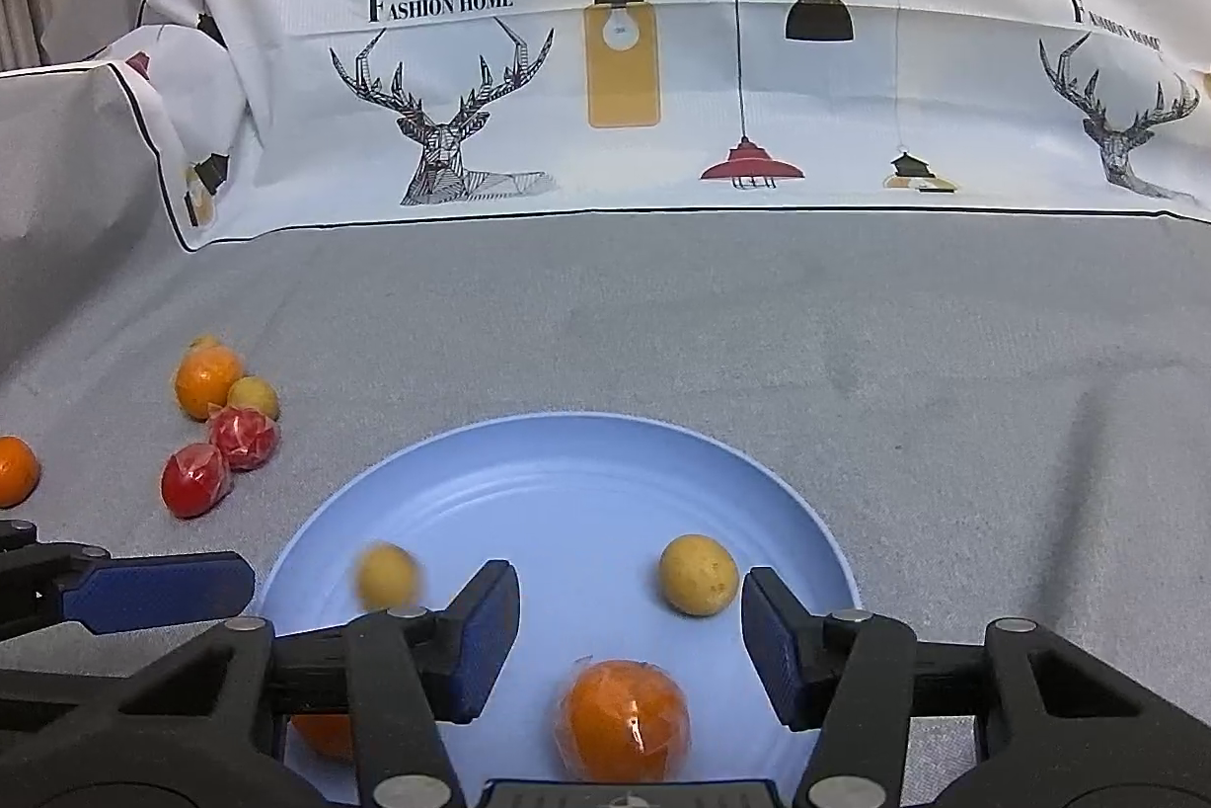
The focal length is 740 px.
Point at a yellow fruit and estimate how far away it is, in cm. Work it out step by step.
Location: (696, 567)
Edge pixels: (698, 534), (698, 615)
Size in pixels = 615 − 534 = 81 px
Real size ≈ 2.7 cm
Depth = focal length × real size / size in pixels = 740 × 2.7 / 81 = 24.7 cm
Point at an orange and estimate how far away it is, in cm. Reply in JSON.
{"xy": [625, 714], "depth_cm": 18.6}
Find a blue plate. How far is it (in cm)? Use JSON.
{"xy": [580, 501], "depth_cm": 29.1}
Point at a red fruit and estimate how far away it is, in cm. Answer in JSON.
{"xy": [196, 478], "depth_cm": 28.4}
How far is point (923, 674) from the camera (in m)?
0.085
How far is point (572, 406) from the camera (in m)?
0.350
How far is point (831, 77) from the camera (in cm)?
56.8
